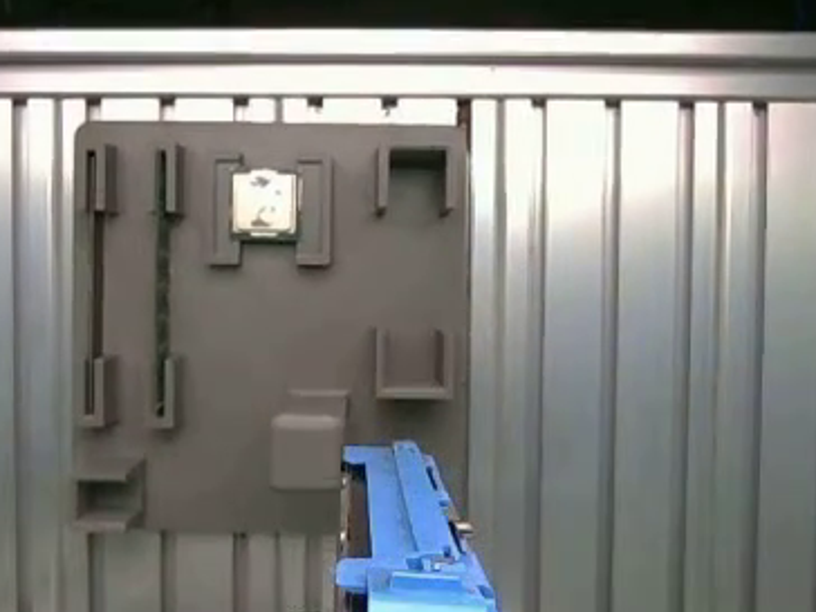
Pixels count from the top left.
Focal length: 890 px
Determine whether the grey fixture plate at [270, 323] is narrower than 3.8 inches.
No

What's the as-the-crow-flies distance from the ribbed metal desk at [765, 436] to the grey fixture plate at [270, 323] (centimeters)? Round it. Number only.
28

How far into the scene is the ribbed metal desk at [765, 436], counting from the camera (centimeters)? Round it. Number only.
48

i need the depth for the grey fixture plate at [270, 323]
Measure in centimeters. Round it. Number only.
47

